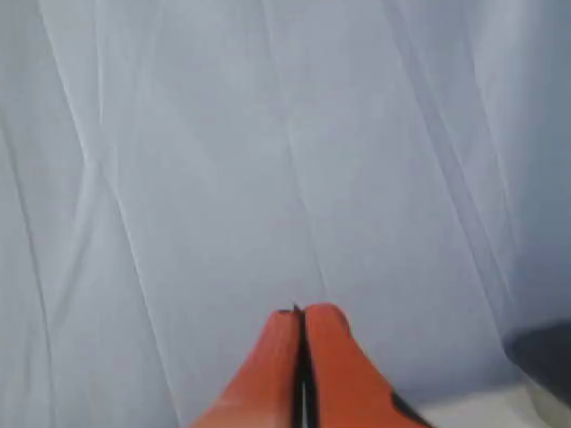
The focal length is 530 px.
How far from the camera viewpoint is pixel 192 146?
0.697 metres

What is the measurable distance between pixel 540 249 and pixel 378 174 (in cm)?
23.4

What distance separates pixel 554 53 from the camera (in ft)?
2.149

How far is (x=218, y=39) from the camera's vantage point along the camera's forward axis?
0.678m

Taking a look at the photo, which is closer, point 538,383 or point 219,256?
point 538,383

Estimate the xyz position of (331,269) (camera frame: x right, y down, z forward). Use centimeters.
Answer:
(6.1, 7.5, 70.9)

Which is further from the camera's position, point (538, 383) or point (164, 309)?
point (164, 309)

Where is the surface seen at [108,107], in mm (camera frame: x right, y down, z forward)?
(-229, -138, 697)

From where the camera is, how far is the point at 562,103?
66.4cm

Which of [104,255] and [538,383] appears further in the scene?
[104,255]

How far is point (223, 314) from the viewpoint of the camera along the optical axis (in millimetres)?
728

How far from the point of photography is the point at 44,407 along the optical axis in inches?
29.74

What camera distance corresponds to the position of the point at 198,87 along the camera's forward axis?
686mm

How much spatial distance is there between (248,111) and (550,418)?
1.630 feet

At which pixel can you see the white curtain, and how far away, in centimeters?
[282,131], 68.7 centimeters

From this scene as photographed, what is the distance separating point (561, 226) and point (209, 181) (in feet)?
1.522

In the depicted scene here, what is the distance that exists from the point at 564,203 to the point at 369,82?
29.7 cm

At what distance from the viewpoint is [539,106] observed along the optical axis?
0.665 metres
